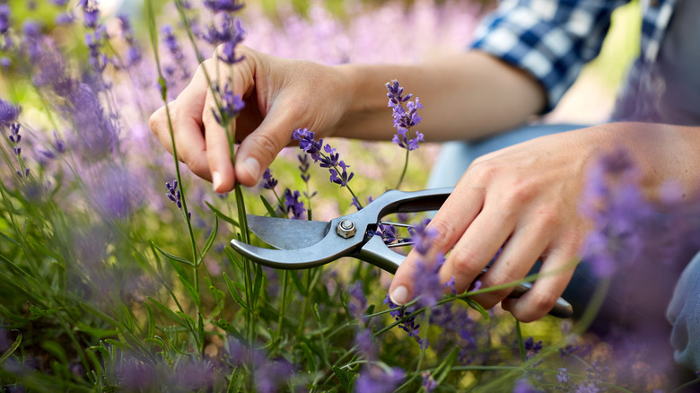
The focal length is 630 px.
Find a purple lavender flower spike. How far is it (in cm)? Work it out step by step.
Position in the image: (616, 215)
Endpoints: (616, 151), (616, 270)
Size in pixels = 270 - 151 = 119 px
Actual size ~ 5.0 cm
Distance from the camera = focal length * actual size / size in pixels = 630 * 5.0 / 119 = 26.5 cm
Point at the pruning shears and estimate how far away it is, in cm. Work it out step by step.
Position in the image: (349, 239)
Endpoints: (233, 239), (570, 306)
Size in pixels = sqrt((570 - 233)**2 + (306 - 239)**2) = 344 px
Actual size ~ 19.6 cm
Distance from the camera = focal length * actual size / size in pixels = 630 * 19.6 / 344 = 35.9 cm
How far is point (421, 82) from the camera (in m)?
0.508
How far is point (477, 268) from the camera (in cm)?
33.4
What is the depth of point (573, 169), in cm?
36.3
